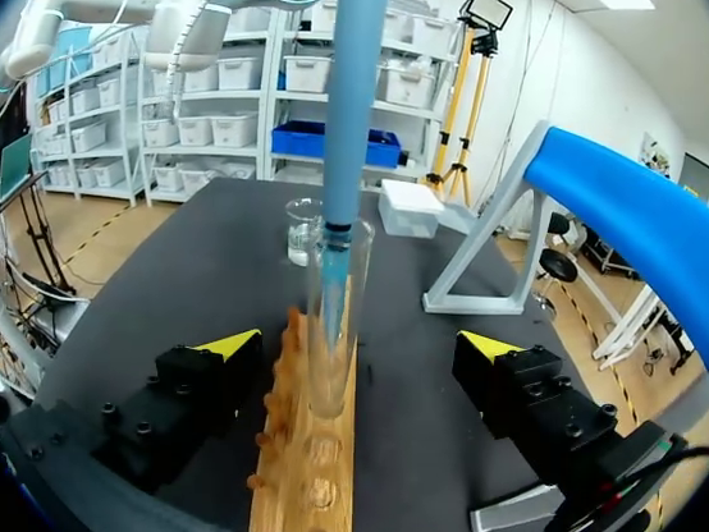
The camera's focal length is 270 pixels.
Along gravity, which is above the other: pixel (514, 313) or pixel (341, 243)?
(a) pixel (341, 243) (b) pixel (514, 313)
(a)

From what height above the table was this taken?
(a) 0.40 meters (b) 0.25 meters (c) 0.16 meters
(b)

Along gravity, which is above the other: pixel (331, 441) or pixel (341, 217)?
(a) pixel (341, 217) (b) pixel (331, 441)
(a)

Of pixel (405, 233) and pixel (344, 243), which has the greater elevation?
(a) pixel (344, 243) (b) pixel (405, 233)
(a)

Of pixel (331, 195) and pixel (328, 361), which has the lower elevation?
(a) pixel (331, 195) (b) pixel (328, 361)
(b)

